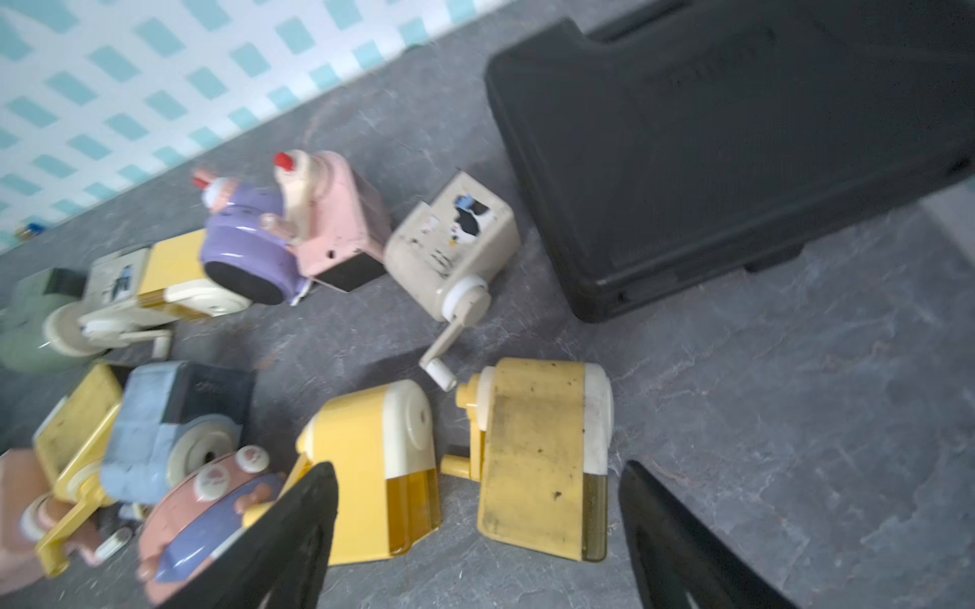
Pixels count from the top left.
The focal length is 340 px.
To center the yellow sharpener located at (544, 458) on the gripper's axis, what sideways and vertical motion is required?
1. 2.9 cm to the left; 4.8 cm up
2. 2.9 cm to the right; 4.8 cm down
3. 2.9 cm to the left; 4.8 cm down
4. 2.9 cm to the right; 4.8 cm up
2
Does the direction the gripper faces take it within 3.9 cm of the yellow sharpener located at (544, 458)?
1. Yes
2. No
2
